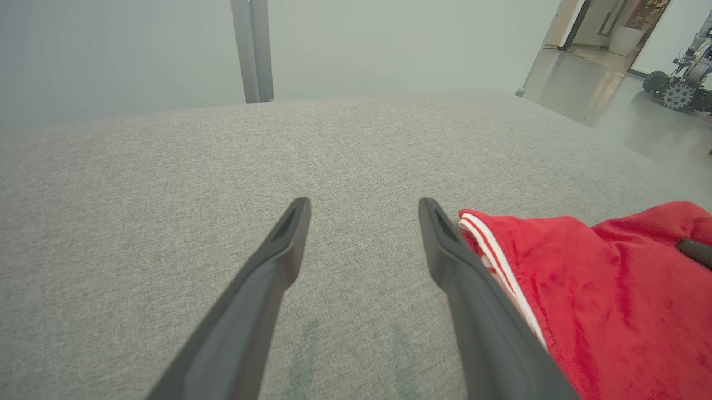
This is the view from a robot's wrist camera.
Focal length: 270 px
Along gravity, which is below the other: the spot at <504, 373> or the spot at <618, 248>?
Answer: the spot at <618, 248>
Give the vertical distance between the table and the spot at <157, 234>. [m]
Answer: 0.000 m
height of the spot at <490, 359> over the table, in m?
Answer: 0.092 m
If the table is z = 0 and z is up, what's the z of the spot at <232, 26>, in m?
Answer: 0.018 m
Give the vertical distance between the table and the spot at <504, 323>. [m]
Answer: 0.095 m
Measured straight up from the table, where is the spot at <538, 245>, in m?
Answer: 0.019 m
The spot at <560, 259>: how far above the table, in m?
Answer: 0.015 m
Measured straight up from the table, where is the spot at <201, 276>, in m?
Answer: 0.000 m
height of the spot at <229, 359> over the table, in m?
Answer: 0.087 m
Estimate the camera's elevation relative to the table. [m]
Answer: 0.153 m
